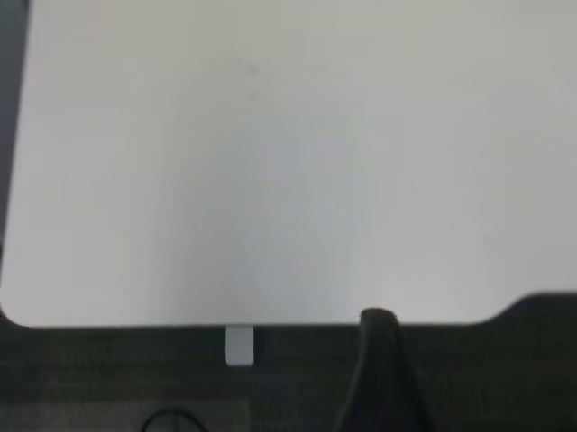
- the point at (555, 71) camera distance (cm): 51.1
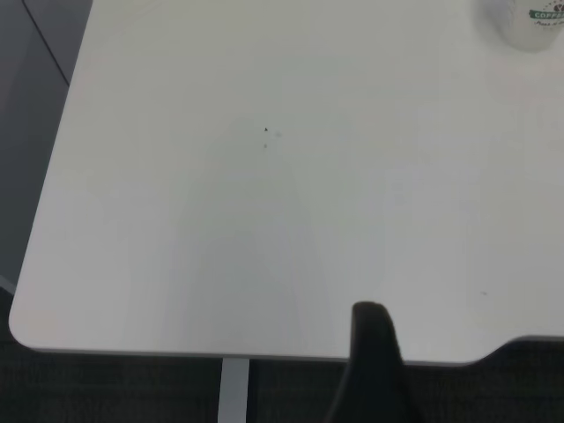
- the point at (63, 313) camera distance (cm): 48.4
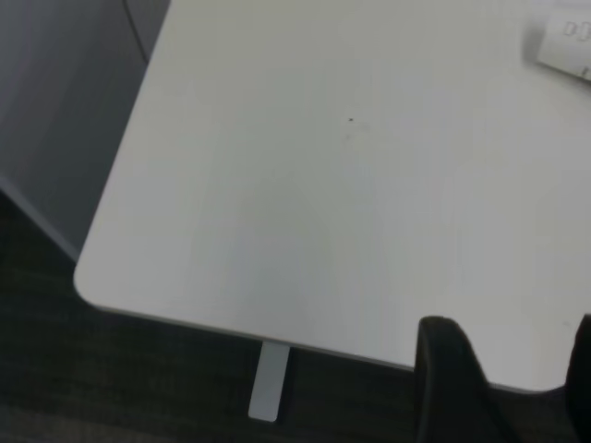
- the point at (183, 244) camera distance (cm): 51.5
